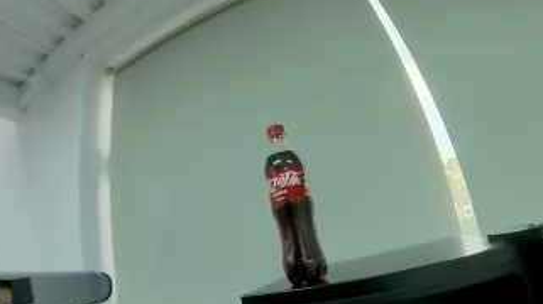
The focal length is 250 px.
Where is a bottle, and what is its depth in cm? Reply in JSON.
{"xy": [300, 206], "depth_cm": 34.8}
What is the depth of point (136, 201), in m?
1.360
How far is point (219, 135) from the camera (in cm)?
123.8
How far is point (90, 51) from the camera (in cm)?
155.6
